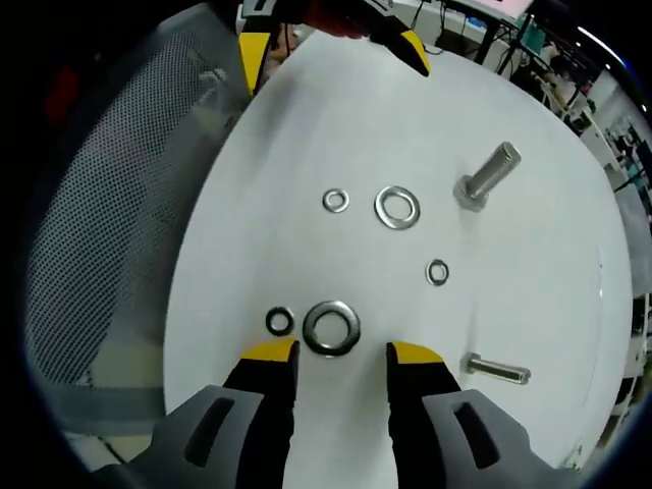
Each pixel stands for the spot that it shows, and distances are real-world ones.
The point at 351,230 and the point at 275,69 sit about 27 centimetres from each other.
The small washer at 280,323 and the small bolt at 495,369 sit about 14 centimetres from each other.
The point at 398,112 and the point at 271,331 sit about 23 centimetres from each other.
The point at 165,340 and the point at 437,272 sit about 21 centimetres from each other.
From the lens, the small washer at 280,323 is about 13 centimetres away.
